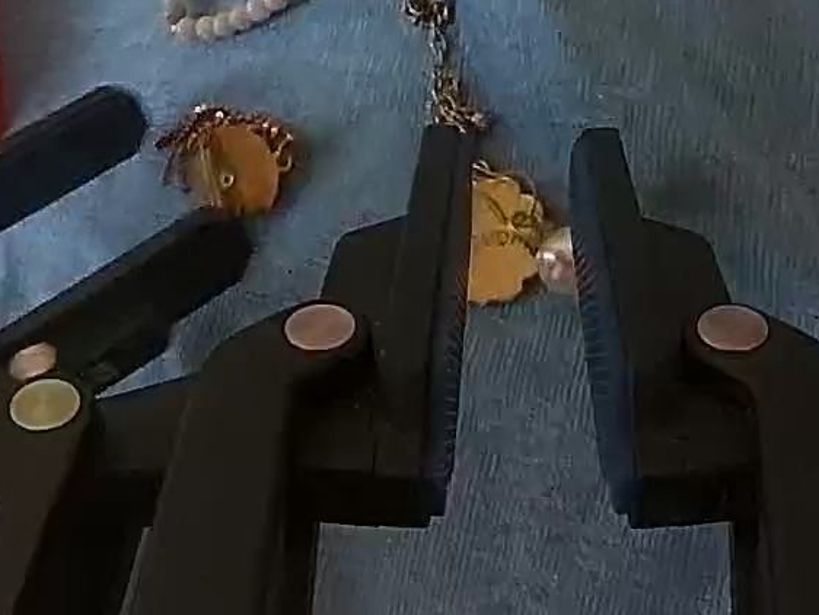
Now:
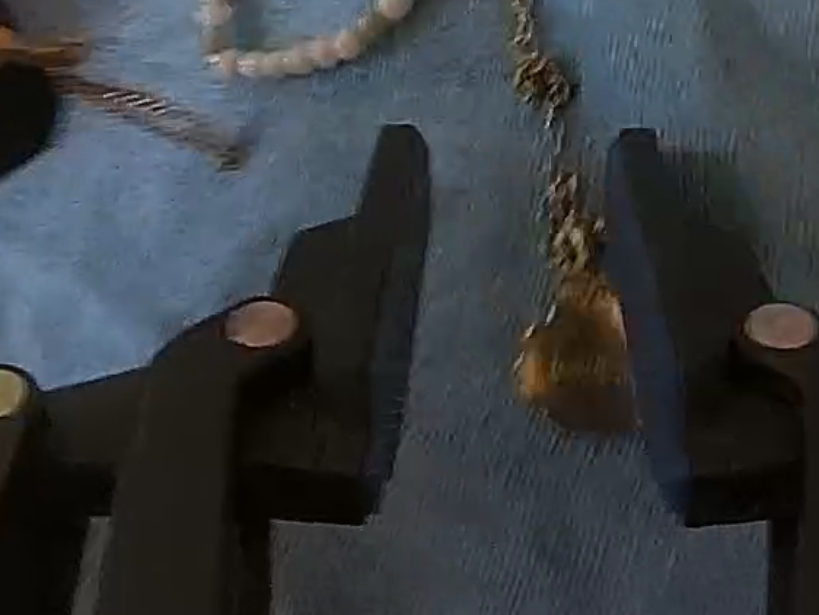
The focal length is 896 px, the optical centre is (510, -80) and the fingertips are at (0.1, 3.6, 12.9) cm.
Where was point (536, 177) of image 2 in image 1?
[424, 86]
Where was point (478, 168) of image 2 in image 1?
[380, 86]
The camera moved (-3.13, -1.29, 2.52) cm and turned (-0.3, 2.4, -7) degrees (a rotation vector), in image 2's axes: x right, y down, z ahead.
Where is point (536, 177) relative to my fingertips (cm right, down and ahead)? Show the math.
In image 1: (424, 86)
Lens distortion: small
Corrected for the turn = (424, 86) rotated by (0.3, -2.4, 7) degrees = (367, 68)
Disparity in x = 367 - 536 = -169 px
Pixels from centre = 367 - 510 = -143 px
Depth = (focal length * move right - pixels from centre * move ahead) / disparity = (896 * (-3.13) - (-143) * 2.52) / (-169) = (-2804.48 - (-360.36)) / (-169) = -2444.12 / (-169) = 14.5 cm
Right of the camera ≈ 0.4 cm
Down from the camera ≈ 4.3 cm
Offset = (right, down, depth) - fingertips = (0.4, 4.3, 14.5) - (0.1, 3.6, 12.9) = (0.3, 0.7, 1.6) cm
If I closed now, would that point be between the fingertips? maybe
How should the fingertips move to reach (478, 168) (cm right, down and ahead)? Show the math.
In image 1: (380, 86)
Lens distortion: small
Corrected for the turn = (380, 86) rotated by (0.3, -2.4, 7) degrees = (322, 63)
Disparity in x = 322 - 478 = -156 px
Pixels from centre = 322 - 510 = -188 px
Depth = (focal length * move right - pixels from centre * move ahead) / disparity = (896 * (-3.13) - (-188) * 2.52) / (-156) = (-2804.48 - (-473.76)) / (-156) = -2330.72 / (-156) = 14.9 cm
Right of the camera = (x - centre x) * depth / focal length = (478 - 510) * 14.9 / 896 = -0.5 cm
Down from the camera = (y - centre y) * depth / focal length = (168 - (-80)) * 14.9 / 896 = 4.1 cm
Offset = (right, down, depth) - fingertips = (-0.5, 4.1, 14.9) - (0.1, 3.6, 12.9) = (-0.6, 0.5, 2.0) cm
If I closed now, would that point be between the fingertips? no
